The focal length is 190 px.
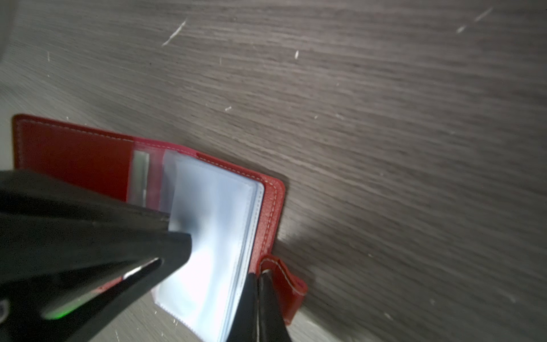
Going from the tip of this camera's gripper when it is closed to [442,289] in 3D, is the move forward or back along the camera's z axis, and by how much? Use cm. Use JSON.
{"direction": "back", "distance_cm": 2.6}

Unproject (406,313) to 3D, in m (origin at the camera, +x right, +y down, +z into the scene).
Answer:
(0.055, 0.052, 0.075)

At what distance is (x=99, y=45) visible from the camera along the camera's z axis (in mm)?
153

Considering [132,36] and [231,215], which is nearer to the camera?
[231,215]

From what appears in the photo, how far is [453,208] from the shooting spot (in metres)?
0.066

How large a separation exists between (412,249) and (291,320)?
5.9 cm

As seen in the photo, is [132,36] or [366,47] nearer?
[366,47]

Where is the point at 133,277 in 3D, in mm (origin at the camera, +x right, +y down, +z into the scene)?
(-58, 42, 83)

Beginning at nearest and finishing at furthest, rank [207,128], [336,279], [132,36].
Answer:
[336,279] → [207,128] → [132,36]

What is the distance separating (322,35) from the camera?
0.079 m

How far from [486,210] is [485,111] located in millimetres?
30

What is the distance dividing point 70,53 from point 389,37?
10.11 inches

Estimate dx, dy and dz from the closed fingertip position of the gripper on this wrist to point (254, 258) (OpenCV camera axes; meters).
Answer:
(-0.007, -0.008, 0.005)

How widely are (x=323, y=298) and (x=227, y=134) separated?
0.090m

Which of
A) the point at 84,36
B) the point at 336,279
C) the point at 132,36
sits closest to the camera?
the point at 336,279

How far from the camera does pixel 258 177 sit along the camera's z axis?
0.097 meters

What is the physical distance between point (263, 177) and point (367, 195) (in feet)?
0.153

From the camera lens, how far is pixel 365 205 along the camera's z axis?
78 millimetres

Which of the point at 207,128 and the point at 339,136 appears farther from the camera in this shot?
the point at 207,128

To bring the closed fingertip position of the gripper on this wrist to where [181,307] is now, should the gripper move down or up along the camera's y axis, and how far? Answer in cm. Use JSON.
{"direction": "down", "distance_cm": 2.9}

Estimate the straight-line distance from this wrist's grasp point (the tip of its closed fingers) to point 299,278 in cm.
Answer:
1.6

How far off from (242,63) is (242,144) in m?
0.038

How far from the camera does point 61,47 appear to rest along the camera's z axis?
0.184 metres

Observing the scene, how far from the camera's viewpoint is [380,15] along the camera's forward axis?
7.0cm

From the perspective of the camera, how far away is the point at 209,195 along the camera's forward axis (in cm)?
10.7

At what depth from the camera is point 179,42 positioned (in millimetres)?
115

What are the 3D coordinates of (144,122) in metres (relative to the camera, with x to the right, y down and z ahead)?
(-0.087, -0.033, 0.136)
